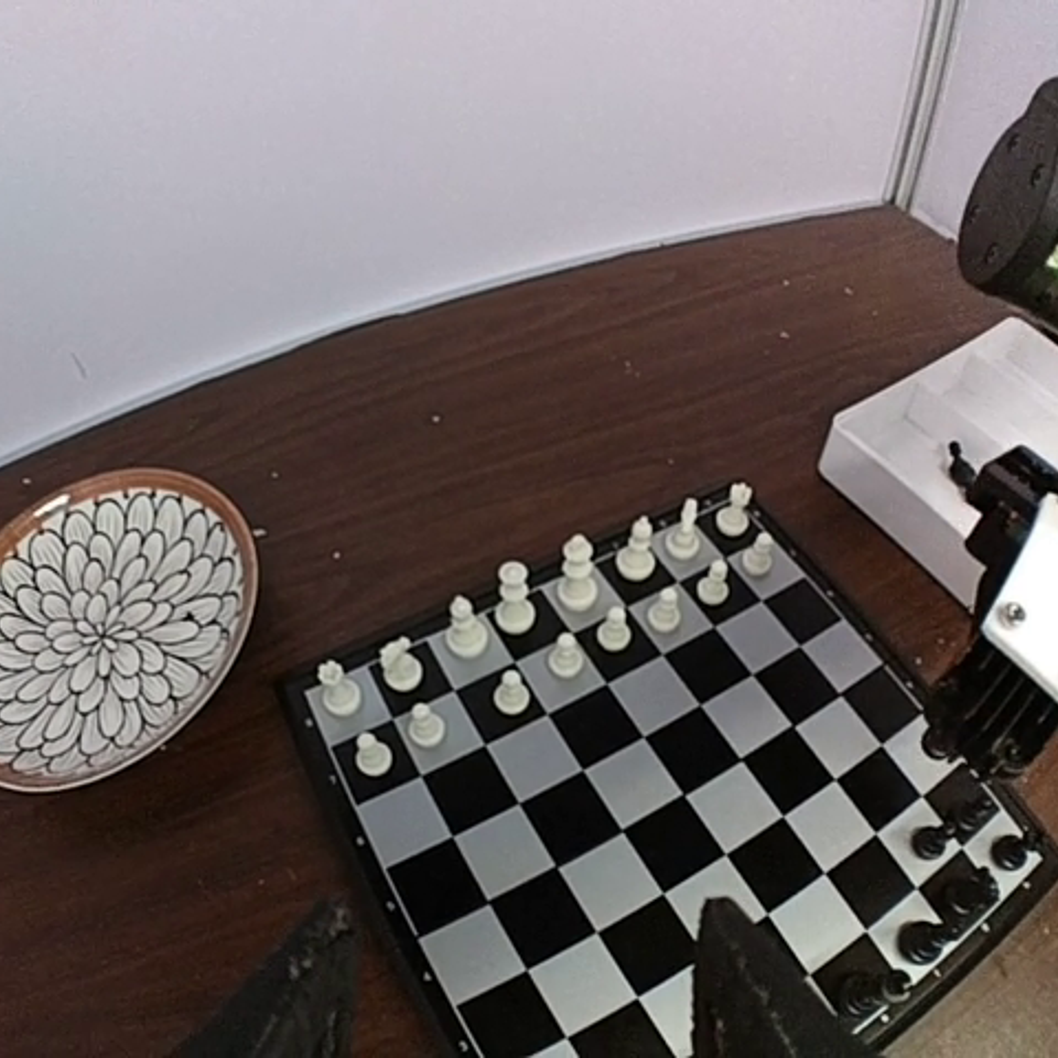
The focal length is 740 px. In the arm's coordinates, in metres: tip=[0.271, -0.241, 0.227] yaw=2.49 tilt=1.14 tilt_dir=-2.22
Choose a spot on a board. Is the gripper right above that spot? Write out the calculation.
Board: pixel (538, 854)
Spot straight below the gripper: (529, 1031)
Error right in the image ~ 0.004 m
Error up in the image ~ 0.074 m
Image right, in the arm's axes = (cos(yaw), sin(yaw)) = (cos(2.49), sin(2.49)) = (-0.795, 0.606)
Image up, in the arm's axes = (-sin(yaw), cos(yaw)) = (-0.606, -0.795)
Move = error right * image right + error up * image up = 0.004 * (-0.795, 0.606) + 0.074 * (-0.606, -0.795) = (-0.048, -0.056) m
Goal = tip + move = (0.271, -0.241) + (-0.048, -0.056) = (0.223, -0.297) m
Distance to move = sqrt((-0.048)**2 + (-0.056)**2) = 0.074 m
Lined up (within 0.02 m)? 0.074 >= 0.02, so no
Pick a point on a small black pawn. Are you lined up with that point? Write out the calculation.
Small black pawn: pixel (862, 992)
Spot straight below the gripper: (529, 1031)
Error right in the image ~ 0.133 m
Error up in the image ~ 0.003 m
Image right, in the arm's axes = (cos(yaw), sin(yaw)) = (cos(2.49), sin(2.49)) = (-0.795, 0.606)
Image up, in the arm's axes = (-sin(yaw), cos(yaw)) = (-0.606, -0.795)
Move = error right * image right + error up * image up = 0.133 * (-0.795, 0.606) + 0.003 * (-0.606, -0.795) = (-0.108, 0.078) m
Goal = tip + move = (0.271, -0.241) + (-0.108, 0.078) = (0.163, -0.163) m
Distance to move = sqrt((-0.108)**2 + 0.078**2) = 0.133 m
Lined up (within 0.02 m)? 0.133 >= 0.02, so no
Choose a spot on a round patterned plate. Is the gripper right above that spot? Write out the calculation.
Round patterned plate: pixel (93, 622)
Spot straight below the gripper: (529, 1031)
Error right in the image ~ -0.247 m
Error up in the image ~ 0.192 m
Image right, in the arm's axes = (cos(yaw), sin(yaw)) = (cos(2.49), sin(2.49)) = (-0.795, 0.606)
Image up, in the arm's axes = (-sin(yaw), cos(yaw)) = (-0.606, -0.795)
Move = error right * image right + error up * image up = -0.247 * (-0.795, 0.606) + 0.192 * (-0.606, -0.795) = (0.080, -0.302) m
Goal = tip + move = (0.271, -0.241) + (0.080, -0.302) = (0.351, -0.543) m
Distance to move = sqrt(0.080**2 + (-0.302)**2) = 0.312 m
Lined up (within 0.02 m)? 0.312 >= 0.02, so no
